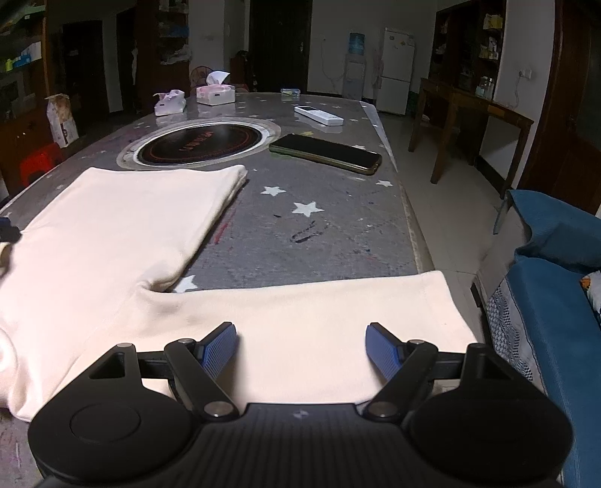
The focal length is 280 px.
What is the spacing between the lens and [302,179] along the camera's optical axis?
339 mm

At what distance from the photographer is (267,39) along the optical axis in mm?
3610

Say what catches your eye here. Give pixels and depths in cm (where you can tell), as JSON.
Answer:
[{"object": "blue sofa", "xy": [556, 300]}, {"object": "phone", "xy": [325, 153], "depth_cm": 39.2}, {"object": "round black hob", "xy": [202, 143], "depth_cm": 45.7}, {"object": "white remote", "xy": [319, 115], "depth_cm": 56.6}]

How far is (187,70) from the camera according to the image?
328.5 centimetres

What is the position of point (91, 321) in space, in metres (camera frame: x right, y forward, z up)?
(-0.149, 0.154, -0.044)

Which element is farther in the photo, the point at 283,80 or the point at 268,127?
the point at 283,80

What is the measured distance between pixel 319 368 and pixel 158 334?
10.1 centimetres

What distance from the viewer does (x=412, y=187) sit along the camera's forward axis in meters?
1.90

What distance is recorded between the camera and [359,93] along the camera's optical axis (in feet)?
13.23

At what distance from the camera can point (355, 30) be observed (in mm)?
3363

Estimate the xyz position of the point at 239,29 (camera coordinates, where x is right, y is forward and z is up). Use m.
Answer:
(-1.009, 3.327, 3.777)

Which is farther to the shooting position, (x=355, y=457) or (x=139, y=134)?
(x=139, y=134)

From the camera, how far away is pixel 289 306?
182 millimetres

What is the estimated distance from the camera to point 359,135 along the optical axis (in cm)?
51.7

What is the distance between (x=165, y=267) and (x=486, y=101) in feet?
7.36

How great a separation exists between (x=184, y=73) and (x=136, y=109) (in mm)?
951

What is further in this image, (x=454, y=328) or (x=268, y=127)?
(x=268, y=127)

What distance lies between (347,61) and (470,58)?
6.720 ft
